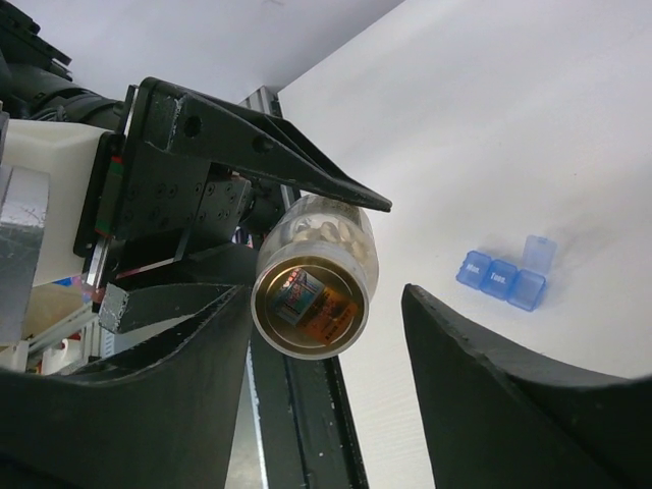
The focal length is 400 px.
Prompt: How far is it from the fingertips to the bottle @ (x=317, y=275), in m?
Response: 0.018 m

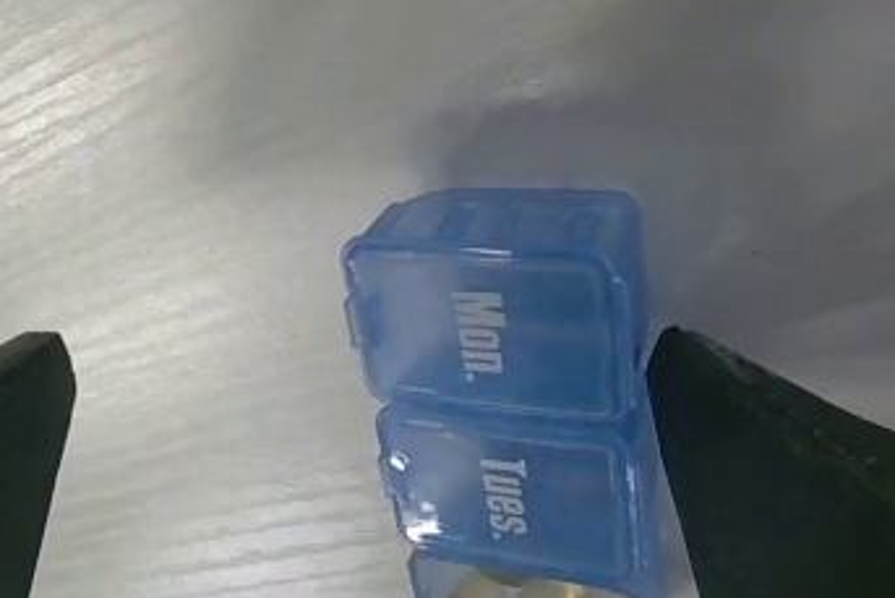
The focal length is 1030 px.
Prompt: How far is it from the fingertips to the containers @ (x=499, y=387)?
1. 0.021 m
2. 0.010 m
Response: 1. 0.021 m

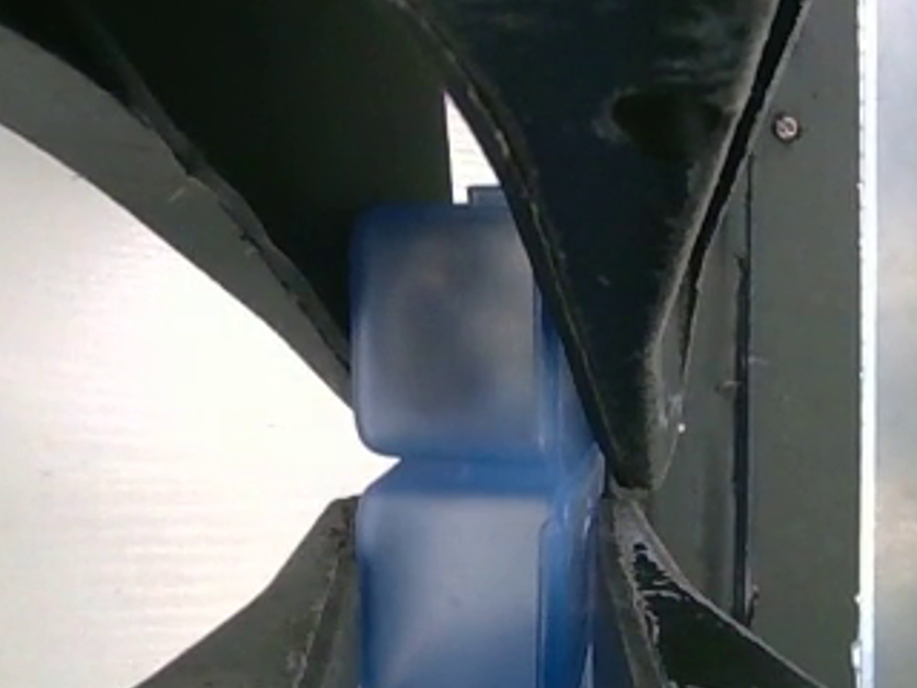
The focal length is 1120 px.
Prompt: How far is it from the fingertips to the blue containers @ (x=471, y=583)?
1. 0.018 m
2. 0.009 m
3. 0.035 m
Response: 3. 0.035 m

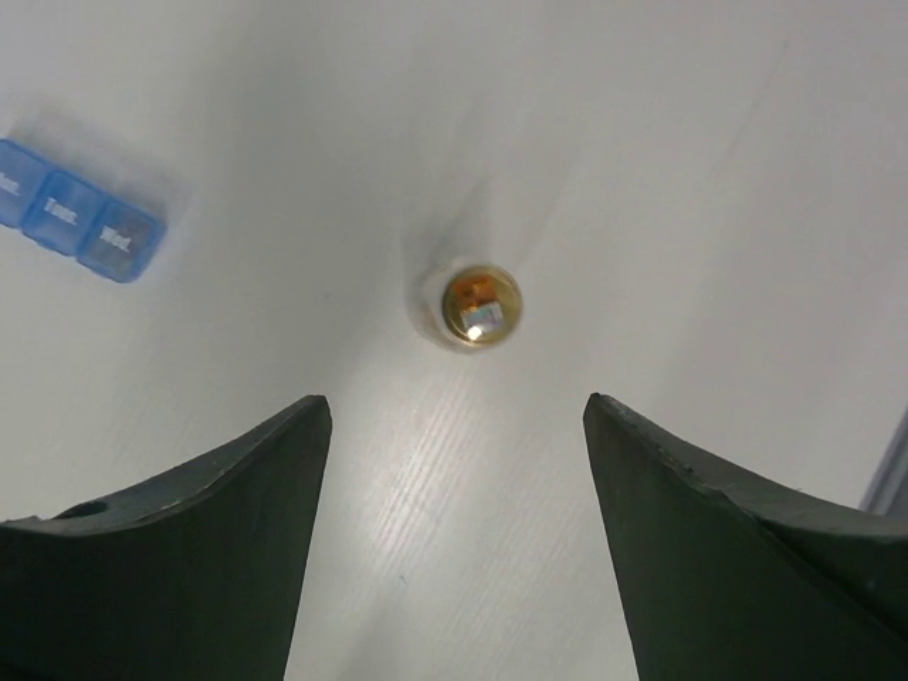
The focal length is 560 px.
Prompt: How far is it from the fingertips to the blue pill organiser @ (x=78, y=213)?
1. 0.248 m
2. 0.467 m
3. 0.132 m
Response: 1. 0.248 m

